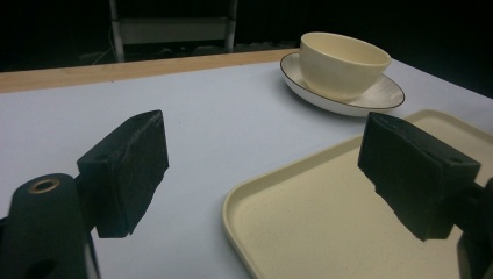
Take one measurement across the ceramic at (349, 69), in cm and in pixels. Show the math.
Physical span ≈ 10.5 cm
Edge pixels: (300, 57), (380, 77)
Span in the image = √((380 - 300)² + (77 - 57)²) = 82 px
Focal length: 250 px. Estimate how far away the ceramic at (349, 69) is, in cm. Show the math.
Depth = focal length · physical span / span in the image = 250 · 10.5 / 82 = 32.0 cm
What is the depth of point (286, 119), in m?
0.316
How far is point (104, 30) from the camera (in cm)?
148.8
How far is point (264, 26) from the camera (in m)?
2.317
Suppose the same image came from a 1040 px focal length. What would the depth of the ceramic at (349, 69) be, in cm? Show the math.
Depth = focal length · physical span / span in the image = 1040 · 10.5 / 82 = 133.2 cm
